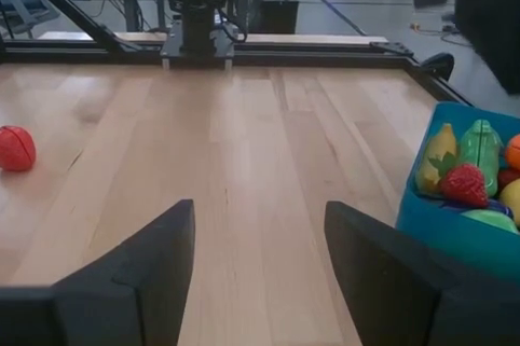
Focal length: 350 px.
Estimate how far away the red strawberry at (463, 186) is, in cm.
28.7
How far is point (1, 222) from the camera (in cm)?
30.9
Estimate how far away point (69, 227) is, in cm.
30.5
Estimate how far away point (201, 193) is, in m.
0.345
